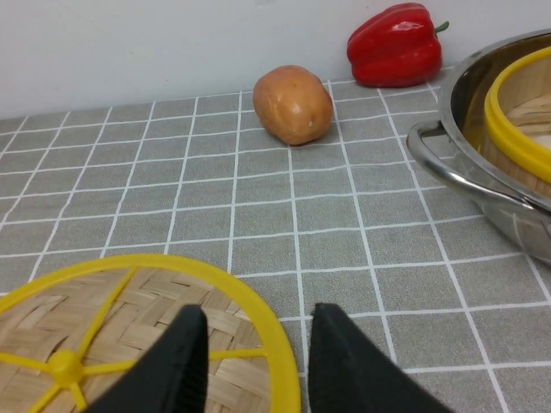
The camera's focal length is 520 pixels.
The estimated depth of pixel (171, 176) from the camera is 424 millimetres.
Going straight from pixel (457, 89) to pixel (174, 75) covers 291 millimetres.
Pixel (160, 41) lies at roughly 504 millimetres from the camera.
Of the pair pixel (387, 282) and pixel (318, 129), the one farther out is pixel (318, 129).
